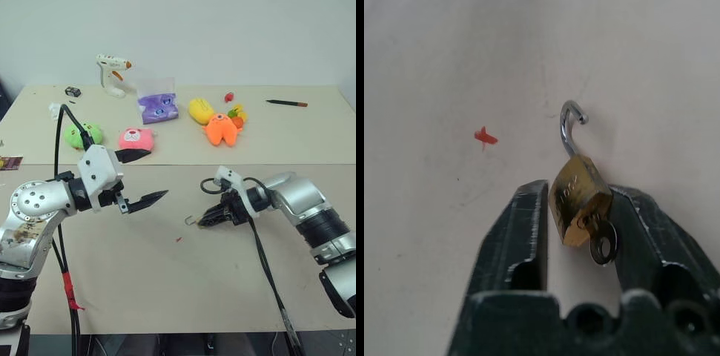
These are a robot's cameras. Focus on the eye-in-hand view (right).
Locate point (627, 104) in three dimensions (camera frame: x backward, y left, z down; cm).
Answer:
(-11.0, -3.3, -2.8)

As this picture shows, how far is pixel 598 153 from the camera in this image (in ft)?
0.36

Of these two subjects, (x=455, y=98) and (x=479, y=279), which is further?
(x=455, y=98)

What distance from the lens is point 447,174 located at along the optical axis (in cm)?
15.1

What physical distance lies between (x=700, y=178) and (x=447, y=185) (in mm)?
114

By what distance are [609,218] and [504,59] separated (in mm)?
102

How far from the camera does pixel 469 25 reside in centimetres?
17.4

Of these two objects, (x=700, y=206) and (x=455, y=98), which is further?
(x=455, y=98)

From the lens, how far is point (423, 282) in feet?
0.46

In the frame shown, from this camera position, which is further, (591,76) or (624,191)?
(591,76)

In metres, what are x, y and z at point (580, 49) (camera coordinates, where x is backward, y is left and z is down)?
(-0.128, -0.017, -0.057)

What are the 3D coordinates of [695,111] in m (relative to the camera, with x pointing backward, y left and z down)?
(-0.097, -0.052, -0.023)

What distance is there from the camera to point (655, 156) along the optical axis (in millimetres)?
99

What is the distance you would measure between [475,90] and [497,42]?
0.03m

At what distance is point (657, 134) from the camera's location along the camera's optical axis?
101mm

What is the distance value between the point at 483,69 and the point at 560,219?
100 millimetres

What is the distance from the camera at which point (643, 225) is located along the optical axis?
7.3 centimetres

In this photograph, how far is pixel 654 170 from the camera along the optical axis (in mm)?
98

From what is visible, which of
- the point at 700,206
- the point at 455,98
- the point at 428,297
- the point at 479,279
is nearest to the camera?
the point at 479,279

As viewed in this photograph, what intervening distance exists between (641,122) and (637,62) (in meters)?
0.03

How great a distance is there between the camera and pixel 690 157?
0.09 meters

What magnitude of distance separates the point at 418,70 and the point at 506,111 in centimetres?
8.5

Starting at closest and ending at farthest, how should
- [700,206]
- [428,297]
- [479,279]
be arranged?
1. [479,279]
2. [700,206]
3. [428,297]
